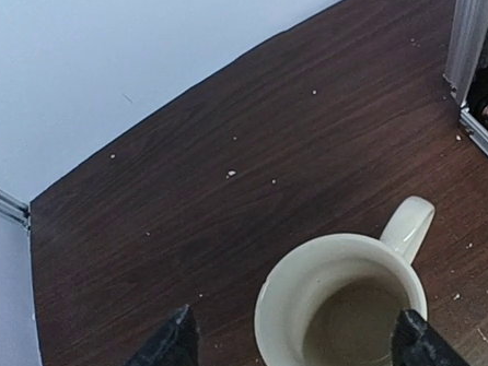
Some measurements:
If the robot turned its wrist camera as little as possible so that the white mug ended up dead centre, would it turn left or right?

Right

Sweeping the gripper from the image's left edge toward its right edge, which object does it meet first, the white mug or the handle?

The white mug

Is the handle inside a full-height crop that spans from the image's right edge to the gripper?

Yes

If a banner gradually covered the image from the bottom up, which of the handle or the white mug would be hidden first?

The white mug

